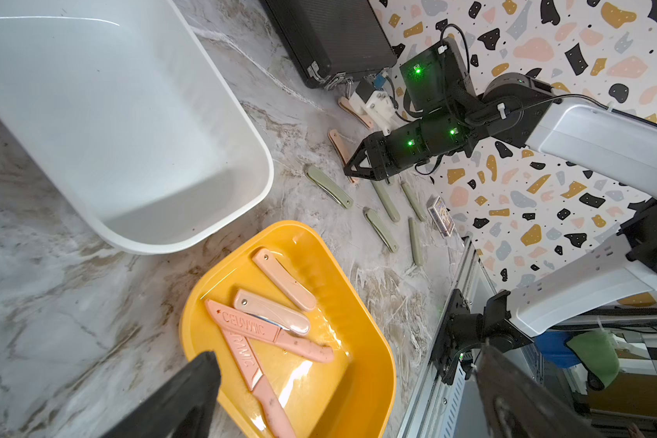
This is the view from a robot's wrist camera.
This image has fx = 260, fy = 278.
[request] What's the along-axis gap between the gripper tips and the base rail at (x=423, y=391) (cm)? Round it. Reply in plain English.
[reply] The axial distance from the jaws to the base rail at (x=423, y=391) is 21 cm.
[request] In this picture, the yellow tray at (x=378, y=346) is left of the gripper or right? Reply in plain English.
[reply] With respect to the fingers, the yellow tray at (x=378, y=346) is located on the right.
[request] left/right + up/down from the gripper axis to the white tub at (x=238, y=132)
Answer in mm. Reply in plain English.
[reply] The sideways and vertical offset from the gripper's axis to the white tub at (x=238, y=132) is 120 mm to the left and 33 mm up.
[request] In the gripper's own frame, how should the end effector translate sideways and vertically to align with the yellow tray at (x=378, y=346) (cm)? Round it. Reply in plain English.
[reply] The in-plane displacement from the gripper axis to the yellow tray at (x=378, y=346) amounts to 4 cm to the right and 20 cm down.
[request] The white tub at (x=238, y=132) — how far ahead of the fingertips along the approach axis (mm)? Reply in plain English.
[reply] Along the tool axis, the white tub at (x=238, y=132) sits beyond the tool tip by 230 mm.
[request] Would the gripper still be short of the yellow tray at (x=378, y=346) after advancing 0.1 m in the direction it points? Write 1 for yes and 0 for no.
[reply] 1
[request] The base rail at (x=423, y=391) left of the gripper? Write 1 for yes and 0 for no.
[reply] 0
